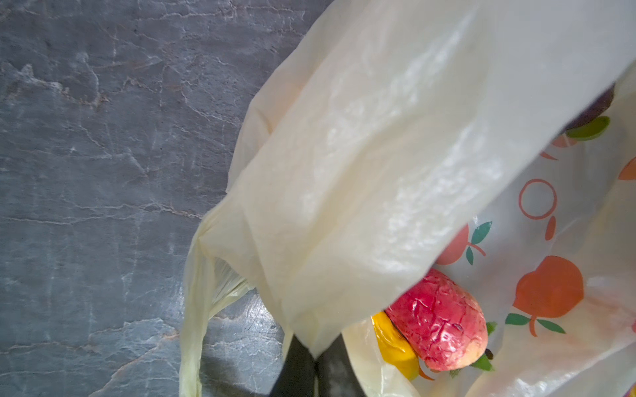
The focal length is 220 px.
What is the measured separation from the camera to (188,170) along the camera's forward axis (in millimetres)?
131

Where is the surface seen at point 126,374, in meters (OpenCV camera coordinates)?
(-0.106, 0.096, 0.124)

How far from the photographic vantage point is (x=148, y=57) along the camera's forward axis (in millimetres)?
126

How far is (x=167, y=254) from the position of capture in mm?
128

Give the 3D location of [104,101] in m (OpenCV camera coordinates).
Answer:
(-0.117, -0.045, 0.122)

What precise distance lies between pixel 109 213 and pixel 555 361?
10.02 inches

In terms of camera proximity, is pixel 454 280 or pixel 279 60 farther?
pixel 454 280

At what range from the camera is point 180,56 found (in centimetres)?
13.0

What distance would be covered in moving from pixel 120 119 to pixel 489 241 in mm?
261

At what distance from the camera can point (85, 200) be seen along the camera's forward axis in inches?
4.71

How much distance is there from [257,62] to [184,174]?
7.8 cm

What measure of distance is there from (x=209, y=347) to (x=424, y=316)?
0.13 metres

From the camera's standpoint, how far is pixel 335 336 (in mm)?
66

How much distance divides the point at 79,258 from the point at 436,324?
0.646 feet

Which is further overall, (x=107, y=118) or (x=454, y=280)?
(x=454, y=280)

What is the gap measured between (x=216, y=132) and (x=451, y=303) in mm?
167

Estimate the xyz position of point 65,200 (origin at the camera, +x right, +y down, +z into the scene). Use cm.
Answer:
(-13.3, 0.6, 11.8)

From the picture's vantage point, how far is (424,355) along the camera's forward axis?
0.13 meters

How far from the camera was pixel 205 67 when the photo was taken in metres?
0.13

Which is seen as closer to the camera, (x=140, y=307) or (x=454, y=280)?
(x=140, y=307)

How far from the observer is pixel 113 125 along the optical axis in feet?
0.40
